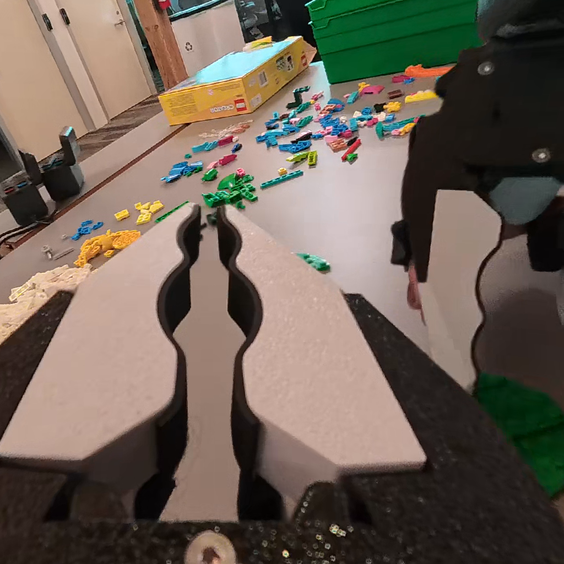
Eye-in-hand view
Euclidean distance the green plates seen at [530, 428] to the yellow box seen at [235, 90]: 670 mm.
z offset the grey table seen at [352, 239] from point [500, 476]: 294 mm.
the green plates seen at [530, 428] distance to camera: 212 mm.
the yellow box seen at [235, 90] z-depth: 726 mm.
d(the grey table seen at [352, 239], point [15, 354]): 311 mm.
